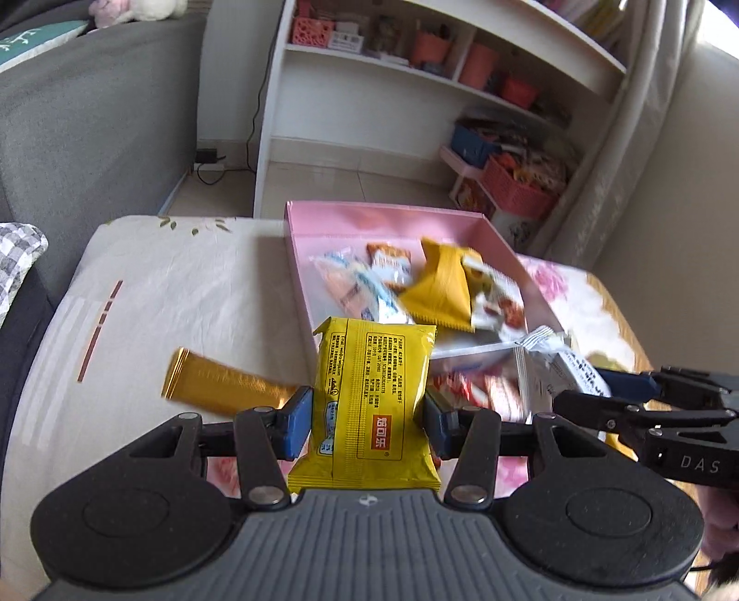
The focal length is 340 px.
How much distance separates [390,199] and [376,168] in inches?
7.14

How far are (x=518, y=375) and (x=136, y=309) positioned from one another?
33.5 cm

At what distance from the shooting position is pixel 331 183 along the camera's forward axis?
1087 mm

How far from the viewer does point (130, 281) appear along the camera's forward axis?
0.869ft

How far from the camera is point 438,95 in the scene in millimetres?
999

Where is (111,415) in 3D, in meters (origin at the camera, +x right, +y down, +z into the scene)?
(-0.185, 0.074, 0.191)

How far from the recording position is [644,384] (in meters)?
0.168

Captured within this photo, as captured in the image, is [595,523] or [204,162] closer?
[595,523]

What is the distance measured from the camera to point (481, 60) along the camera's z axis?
29.93 inches

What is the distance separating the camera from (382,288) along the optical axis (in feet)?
0.993

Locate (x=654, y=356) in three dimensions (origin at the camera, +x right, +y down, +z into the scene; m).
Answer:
(0.821, 0.121, 0.722)

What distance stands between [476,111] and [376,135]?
0.376 meters

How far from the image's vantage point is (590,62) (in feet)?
1.810

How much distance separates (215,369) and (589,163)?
37.74 inches

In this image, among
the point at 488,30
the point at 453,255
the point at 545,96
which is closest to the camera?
the point at 453,255

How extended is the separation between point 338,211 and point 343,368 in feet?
0.796

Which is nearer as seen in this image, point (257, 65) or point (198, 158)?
point (257, 65)

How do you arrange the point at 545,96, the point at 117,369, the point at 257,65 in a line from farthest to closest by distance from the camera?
the point at 545,96 > the point at 257,65 > the point at 117,369

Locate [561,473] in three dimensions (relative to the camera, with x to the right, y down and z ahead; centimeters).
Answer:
(4.2, 3.5, 6.0)

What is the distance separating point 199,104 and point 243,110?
0.145 m

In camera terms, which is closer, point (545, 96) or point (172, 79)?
point (172, 79)

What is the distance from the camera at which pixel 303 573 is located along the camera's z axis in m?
0.039

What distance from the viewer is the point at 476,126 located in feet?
3.310
